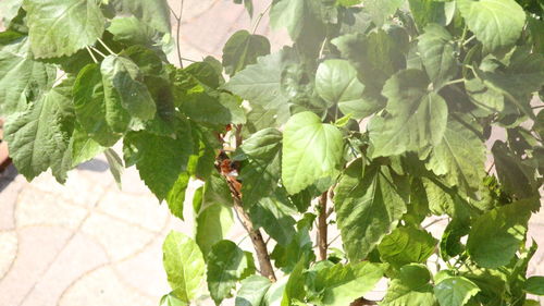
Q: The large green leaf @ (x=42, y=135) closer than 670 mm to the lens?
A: no
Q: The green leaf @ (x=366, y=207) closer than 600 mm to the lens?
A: no
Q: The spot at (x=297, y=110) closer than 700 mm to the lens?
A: no
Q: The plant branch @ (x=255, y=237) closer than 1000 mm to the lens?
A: no
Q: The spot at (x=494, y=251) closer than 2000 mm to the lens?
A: yes
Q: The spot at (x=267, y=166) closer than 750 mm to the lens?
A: no
